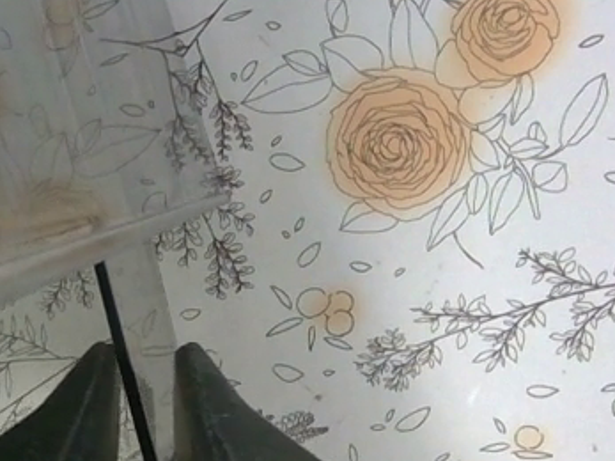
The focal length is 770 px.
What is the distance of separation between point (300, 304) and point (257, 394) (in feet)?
0.101

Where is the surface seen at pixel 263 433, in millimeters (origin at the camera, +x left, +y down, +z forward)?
(6, 26, 96)

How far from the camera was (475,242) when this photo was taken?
0.751ft

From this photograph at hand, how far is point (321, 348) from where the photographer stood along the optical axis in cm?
23.2

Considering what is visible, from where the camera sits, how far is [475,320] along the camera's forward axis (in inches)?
9.07

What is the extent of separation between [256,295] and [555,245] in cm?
8.4

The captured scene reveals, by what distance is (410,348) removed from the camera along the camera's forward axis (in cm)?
23.1

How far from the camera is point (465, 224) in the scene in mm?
228

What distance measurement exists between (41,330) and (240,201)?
0.248 feet

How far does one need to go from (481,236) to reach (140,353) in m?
0.104

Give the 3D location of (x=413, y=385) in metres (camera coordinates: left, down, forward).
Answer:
(-0.030, 0.045, 0.232)

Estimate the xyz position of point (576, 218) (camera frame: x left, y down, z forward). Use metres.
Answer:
(-0.071, -0.003, 0.228)

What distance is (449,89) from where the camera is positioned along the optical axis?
225 millimetres

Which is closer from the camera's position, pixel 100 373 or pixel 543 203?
pixel 100 373

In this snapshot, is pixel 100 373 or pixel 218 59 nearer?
pixel 100 373

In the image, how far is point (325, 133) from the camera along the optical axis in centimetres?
22.7

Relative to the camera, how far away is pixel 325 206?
228 millimetres

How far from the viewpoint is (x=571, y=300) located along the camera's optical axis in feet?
0.753

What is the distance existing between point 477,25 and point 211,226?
0.091 m

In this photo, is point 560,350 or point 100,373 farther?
point 560,350

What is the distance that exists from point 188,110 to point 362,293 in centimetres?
7.4
